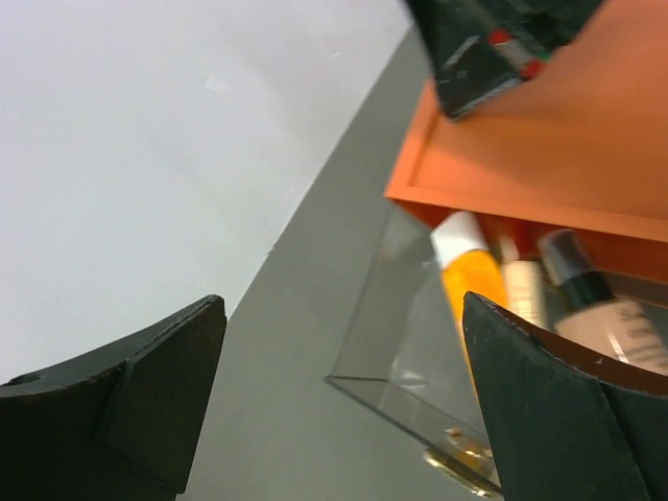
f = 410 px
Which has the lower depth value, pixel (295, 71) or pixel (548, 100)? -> pixel (548, 100)
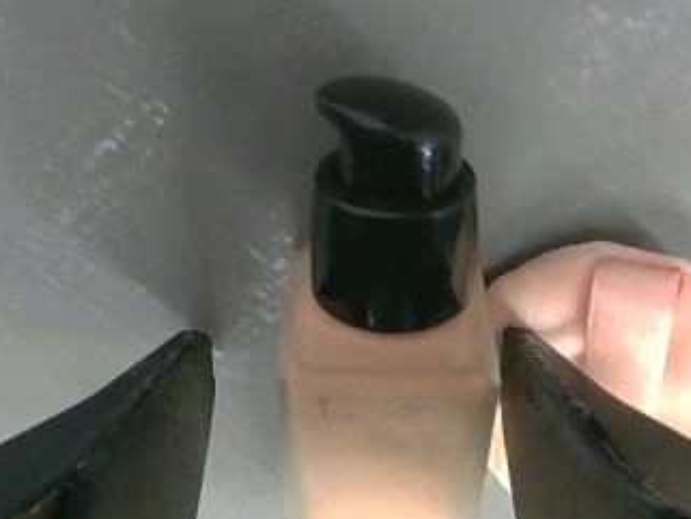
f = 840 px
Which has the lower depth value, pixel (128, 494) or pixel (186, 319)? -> pixel (128, 494)
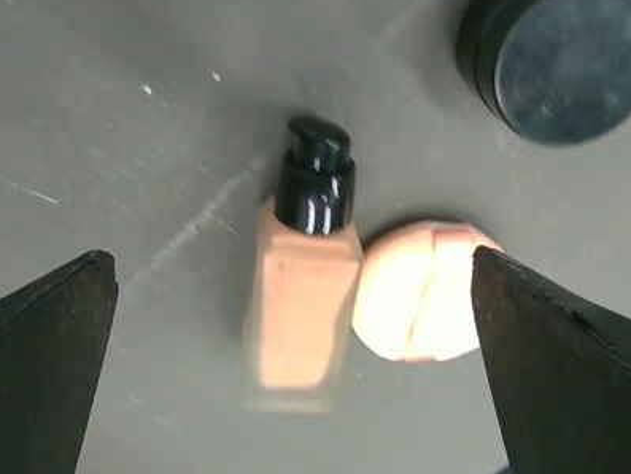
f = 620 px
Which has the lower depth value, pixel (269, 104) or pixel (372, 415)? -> pixel (269, 104)
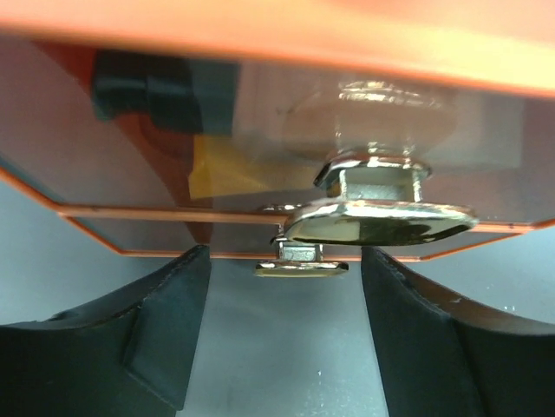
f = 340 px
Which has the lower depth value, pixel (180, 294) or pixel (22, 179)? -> pixel (22, 179)
